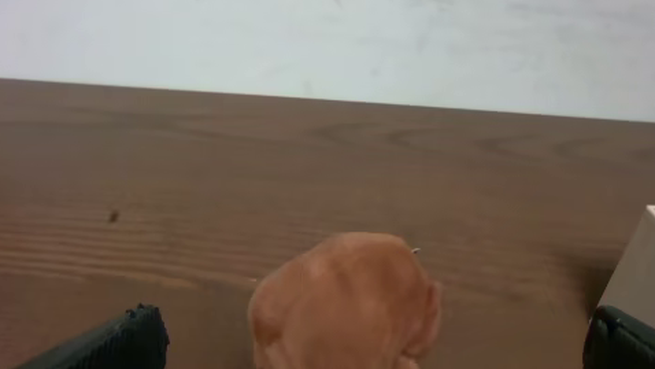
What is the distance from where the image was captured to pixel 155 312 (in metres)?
0.102

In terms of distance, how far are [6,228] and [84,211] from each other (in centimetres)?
5.5

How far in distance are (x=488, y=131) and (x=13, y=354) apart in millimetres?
495

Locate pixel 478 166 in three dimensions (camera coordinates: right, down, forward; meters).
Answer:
(0.165, -0.019, 0.471)

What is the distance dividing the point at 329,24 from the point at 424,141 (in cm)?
18.7

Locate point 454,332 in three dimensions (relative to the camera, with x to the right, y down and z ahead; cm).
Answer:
(8.5, 9.9, 29.4)

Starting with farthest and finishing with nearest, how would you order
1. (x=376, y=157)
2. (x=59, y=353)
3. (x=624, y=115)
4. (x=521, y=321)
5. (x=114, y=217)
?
(x=624, y=115) > (x=376, y=157) > (x=114, y=217) > (x=521, y=321) > (x=59, y=353)

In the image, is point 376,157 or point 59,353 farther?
point 376,157

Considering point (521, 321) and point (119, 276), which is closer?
point (521, 321)

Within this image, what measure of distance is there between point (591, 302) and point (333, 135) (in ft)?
1.036

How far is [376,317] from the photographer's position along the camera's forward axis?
218mm

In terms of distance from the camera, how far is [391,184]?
1.444 feet

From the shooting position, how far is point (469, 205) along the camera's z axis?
0.414 meters

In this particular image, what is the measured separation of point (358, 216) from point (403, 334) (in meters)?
0.175

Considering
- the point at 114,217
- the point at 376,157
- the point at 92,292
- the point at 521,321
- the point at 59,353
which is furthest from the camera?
the point at 376,157

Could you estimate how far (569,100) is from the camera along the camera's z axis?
0.565 metres

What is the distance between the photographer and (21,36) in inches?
23.80

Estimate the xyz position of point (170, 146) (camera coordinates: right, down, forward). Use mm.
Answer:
(-168, -42, 495)

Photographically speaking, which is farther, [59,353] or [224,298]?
[224,298]

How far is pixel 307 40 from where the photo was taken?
55.9 centimetres

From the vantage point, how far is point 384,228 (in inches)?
15.10

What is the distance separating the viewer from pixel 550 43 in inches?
20.73

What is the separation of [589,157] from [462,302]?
0.301 m
